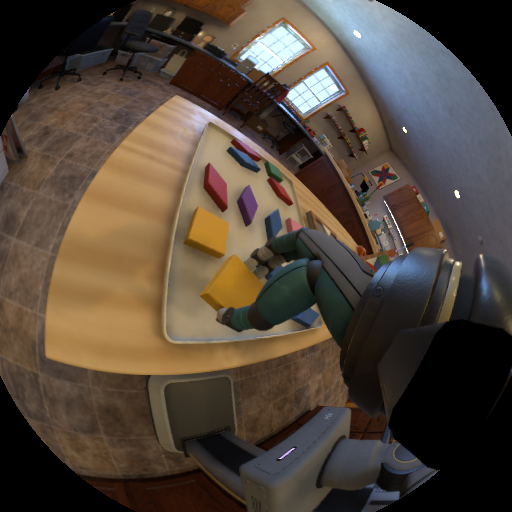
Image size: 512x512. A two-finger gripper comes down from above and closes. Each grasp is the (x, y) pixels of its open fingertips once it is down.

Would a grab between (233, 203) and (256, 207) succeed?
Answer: Yes

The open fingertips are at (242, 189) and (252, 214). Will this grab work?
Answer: No

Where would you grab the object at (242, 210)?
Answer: [[239, 183], [255, 222]]

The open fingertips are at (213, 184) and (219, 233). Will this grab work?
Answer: No

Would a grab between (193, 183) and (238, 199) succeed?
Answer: No

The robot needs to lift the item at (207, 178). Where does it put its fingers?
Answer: [[192, 181], [231, 193]]

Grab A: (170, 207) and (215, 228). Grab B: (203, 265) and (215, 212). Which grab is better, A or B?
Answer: B

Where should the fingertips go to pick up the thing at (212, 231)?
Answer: [[181, 222], [228, 245]]

